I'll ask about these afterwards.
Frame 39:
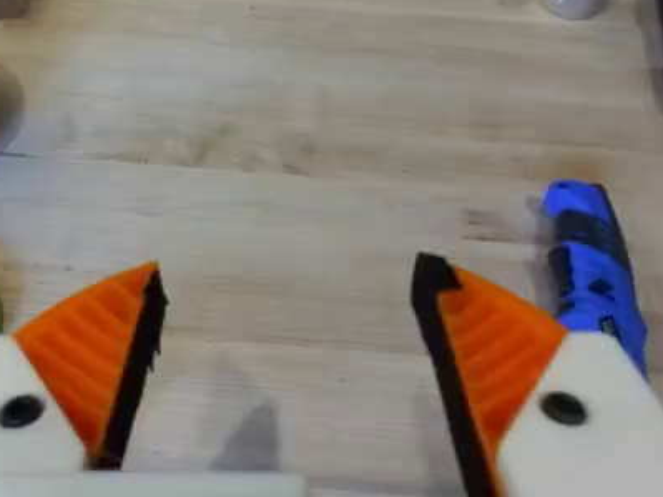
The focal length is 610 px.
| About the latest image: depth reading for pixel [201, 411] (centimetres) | 39.5 |
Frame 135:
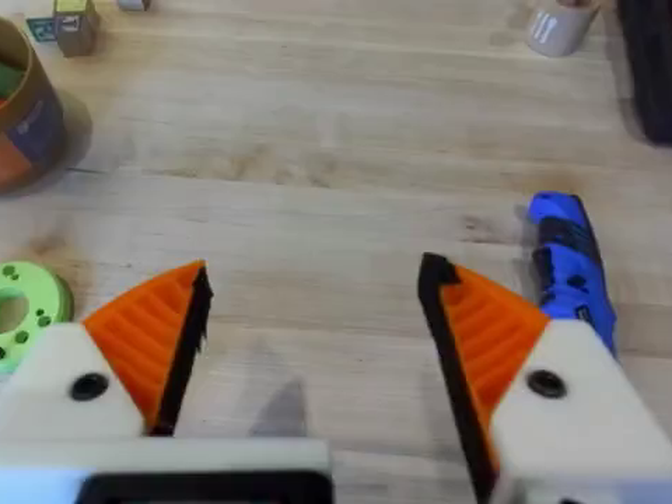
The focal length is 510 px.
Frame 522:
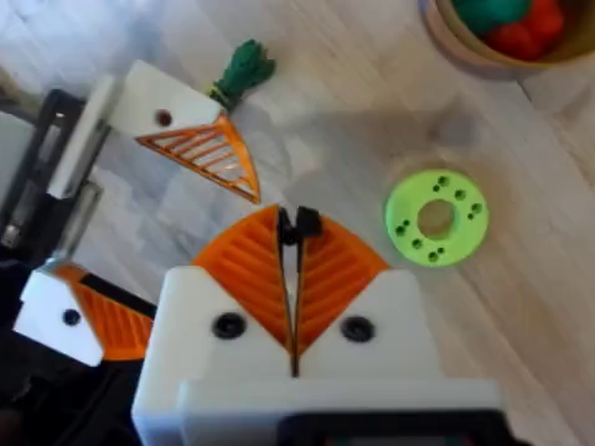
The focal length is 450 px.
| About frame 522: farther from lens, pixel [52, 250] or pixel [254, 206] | pixel [254, 206] |
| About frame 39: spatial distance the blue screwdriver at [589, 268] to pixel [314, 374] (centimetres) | 20.0 |
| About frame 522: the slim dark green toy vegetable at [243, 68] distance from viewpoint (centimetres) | 38.5 |
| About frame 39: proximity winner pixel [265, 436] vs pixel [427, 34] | pixel [265, 436] |
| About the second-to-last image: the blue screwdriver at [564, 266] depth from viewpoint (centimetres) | 42.7 |
